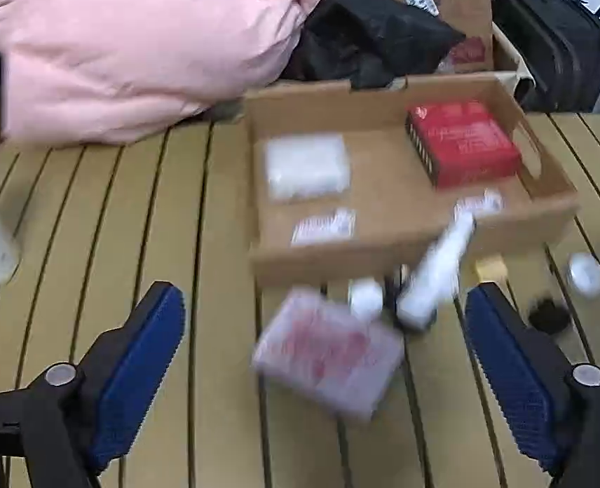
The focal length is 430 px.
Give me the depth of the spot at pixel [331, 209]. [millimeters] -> 430
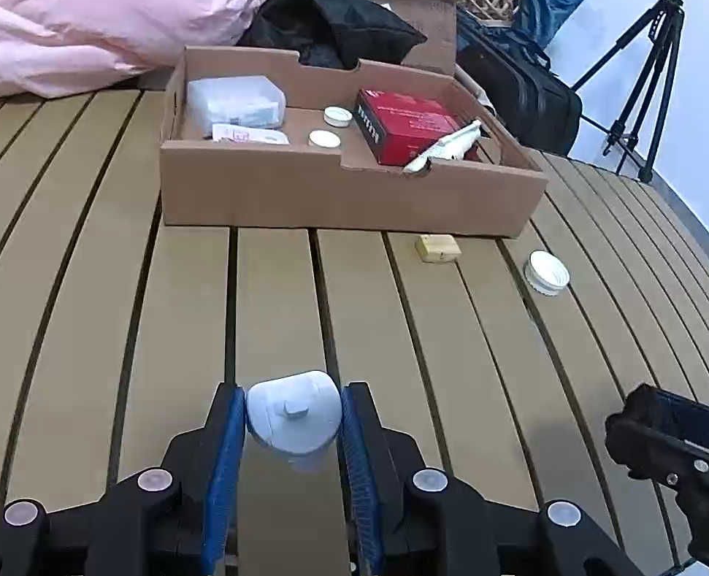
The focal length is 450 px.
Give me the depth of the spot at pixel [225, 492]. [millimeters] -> 80
